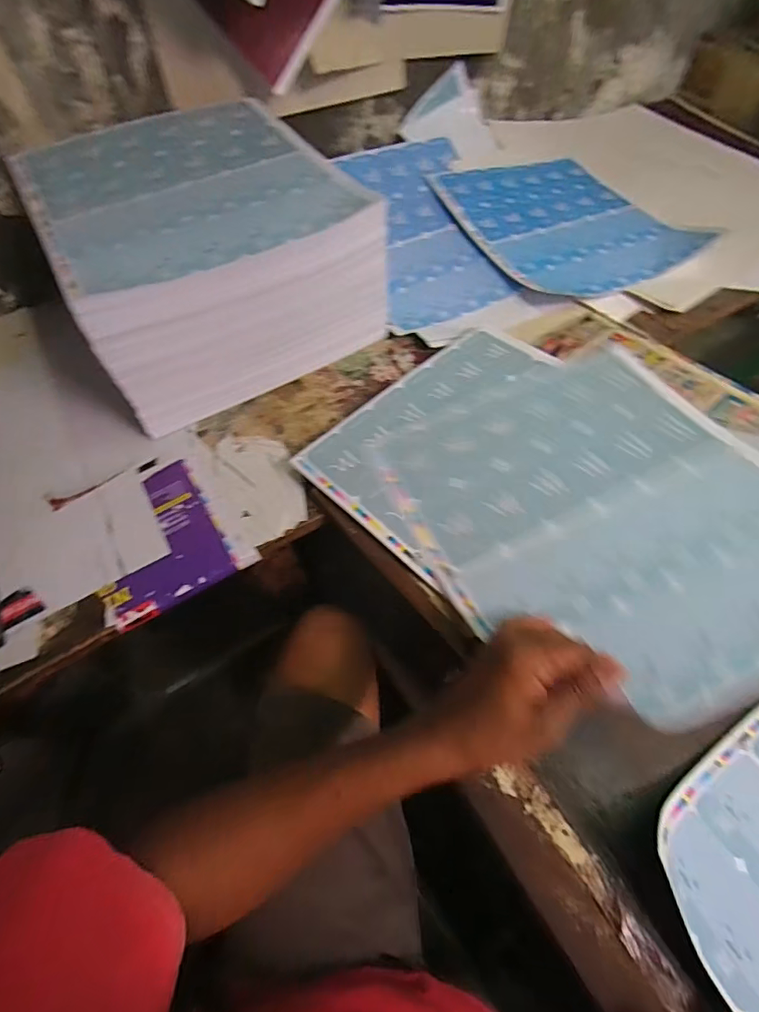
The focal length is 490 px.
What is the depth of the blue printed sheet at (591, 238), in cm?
85.9
